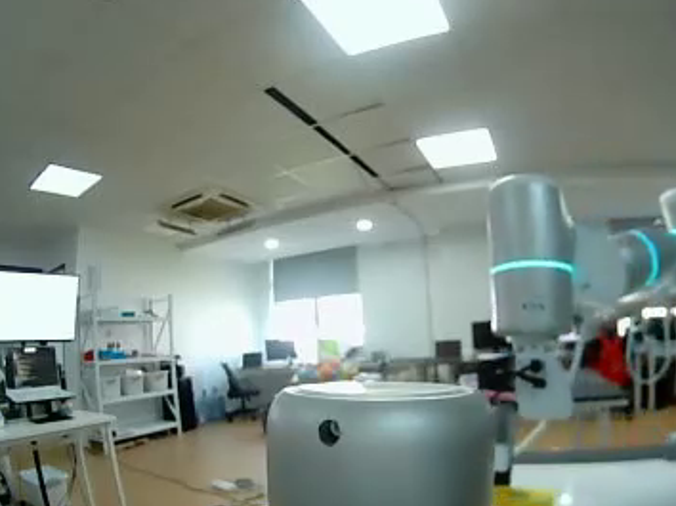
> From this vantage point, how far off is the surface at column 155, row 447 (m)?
around 3.777 metres
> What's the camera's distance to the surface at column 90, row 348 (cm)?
around 402.3 centimetres
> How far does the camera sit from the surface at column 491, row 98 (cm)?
around 259.6 centimetres
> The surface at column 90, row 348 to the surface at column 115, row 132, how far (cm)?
around 266.8 centimetres
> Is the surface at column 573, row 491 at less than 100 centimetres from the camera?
yes
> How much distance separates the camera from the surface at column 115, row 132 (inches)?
around 104.9 inches
